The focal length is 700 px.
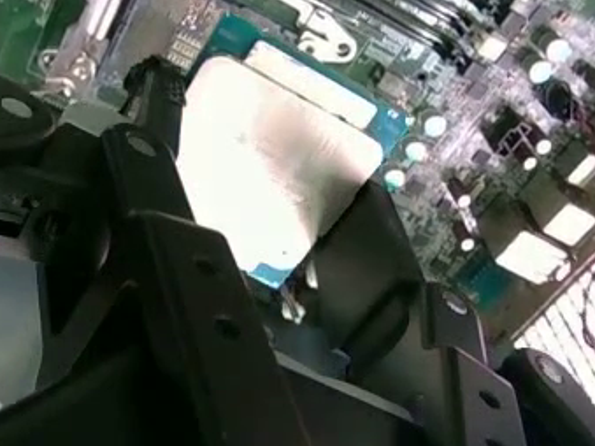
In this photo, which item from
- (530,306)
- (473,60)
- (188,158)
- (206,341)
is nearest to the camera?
(206,341)

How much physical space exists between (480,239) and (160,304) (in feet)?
0.81

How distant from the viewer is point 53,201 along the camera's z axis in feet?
0.34

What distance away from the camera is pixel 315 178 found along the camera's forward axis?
0.503 feet

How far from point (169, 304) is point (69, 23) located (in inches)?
7.79

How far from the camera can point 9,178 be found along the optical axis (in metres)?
0.10

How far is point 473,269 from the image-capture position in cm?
31.7

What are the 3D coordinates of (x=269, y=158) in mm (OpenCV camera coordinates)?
(-6, -14, 150)

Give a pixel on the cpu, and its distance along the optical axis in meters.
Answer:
(274,146), 0.148 meters

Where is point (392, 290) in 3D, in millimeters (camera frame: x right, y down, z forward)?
(17, 13, 134)

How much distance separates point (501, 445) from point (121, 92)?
20.6 cm

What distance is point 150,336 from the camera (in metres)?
0.08

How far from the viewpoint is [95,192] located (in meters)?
0.10

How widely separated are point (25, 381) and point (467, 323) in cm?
15.6

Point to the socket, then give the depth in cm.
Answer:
(162,23), 24.5 cm

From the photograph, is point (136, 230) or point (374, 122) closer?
point (136, 230)

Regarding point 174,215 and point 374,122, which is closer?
point 174,215

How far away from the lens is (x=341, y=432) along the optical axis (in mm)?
87

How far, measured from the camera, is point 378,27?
25.5cm
